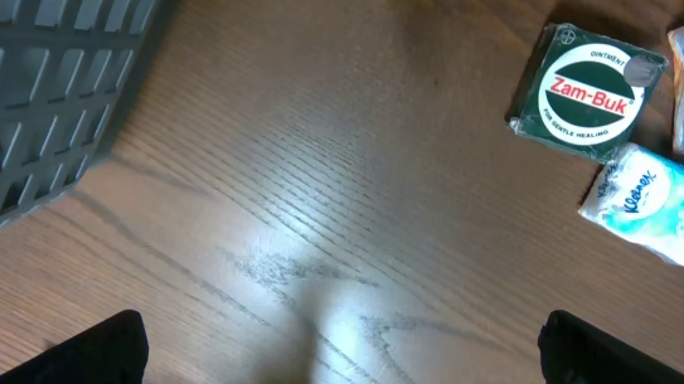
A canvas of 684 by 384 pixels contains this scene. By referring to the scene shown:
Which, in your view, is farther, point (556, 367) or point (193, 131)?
point (193, 131)

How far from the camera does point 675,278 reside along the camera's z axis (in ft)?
0.90

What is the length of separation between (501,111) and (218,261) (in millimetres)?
230

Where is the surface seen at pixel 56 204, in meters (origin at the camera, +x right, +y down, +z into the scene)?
(-0.228, 0.010, 0.321)

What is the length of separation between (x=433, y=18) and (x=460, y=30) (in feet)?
0.06

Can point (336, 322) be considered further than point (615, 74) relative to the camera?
Yes

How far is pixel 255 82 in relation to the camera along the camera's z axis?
0.28m

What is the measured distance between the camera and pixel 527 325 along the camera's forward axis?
0.30m

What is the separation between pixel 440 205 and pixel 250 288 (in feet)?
0.52

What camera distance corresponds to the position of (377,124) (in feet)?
0.90

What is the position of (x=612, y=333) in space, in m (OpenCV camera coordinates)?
(0.192, 0.100, 0.289)

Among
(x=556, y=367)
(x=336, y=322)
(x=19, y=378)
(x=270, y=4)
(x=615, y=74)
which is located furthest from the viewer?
(x=336, y=322)

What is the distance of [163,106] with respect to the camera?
0.29m

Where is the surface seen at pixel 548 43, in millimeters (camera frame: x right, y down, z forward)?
(116, -84, 229)

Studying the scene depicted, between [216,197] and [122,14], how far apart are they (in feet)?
0.45

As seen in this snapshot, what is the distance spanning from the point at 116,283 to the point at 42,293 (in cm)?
7.4

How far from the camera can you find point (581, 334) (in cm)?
8.0

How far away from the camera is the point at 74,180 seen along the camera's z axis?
0.26m

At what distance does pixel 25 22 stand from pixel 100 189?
7.51 inches

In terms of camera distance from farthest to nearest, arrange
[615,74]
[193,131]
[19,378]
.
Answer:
[193,131]
[615,74]
[19,378]

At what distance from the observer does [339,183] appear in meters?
0.29

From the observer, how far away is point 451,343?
308mm
